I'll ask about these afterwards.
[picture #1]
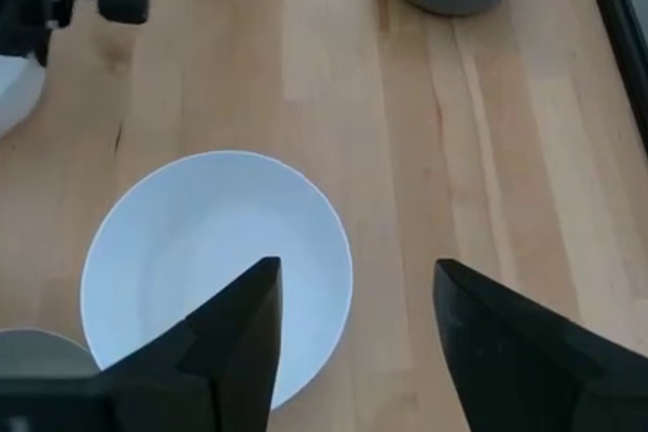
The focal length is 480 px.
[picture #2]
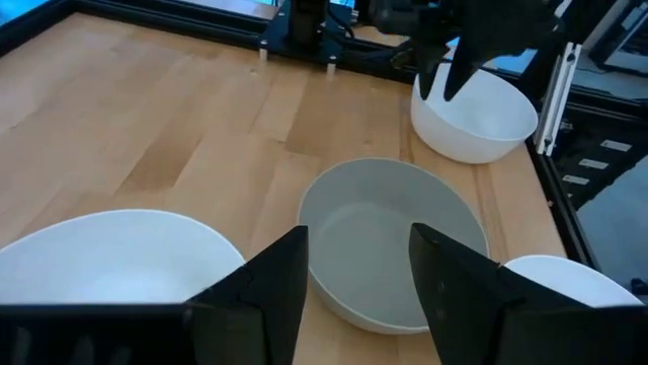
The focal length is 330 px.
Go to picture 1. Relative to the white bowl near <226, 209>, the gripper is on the right.
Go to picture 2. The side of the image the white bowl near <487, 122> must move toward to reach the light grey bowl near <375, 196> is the left.
